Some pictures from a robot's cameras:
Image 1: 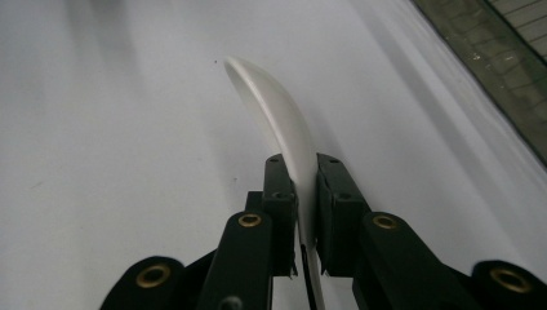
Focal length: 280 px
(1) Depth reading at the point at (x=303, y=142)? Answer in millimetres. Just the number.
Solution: 96
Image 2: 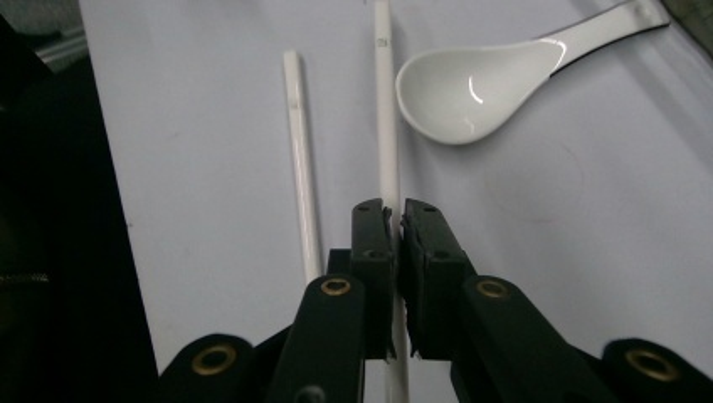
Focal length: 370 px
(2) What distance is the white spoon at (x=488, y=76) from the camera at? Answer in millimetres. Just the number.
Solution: 161
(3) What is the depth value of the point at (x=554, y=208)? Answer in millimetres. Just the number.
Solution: 143
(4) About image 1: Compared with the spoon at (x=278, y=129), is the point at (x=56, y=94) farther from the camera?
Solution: Yes
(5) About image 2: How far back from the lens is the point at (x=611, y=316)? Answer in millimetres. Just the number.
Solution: 130
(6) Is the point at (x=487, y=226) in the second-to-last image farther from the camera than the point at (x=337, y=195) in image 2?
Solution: No
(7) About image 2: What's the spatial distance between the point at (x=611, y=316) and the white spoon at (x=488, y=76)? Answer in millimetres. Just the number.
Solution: 107
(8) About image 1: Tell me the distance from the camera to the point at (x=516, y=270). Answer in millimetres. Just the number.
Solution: 55
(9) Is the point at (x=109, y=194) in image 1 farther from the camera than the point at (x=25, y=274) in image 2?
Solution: No
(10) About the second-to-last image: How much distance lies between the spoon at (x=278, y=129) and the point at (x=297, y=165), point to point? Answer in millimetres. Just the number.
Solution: 14
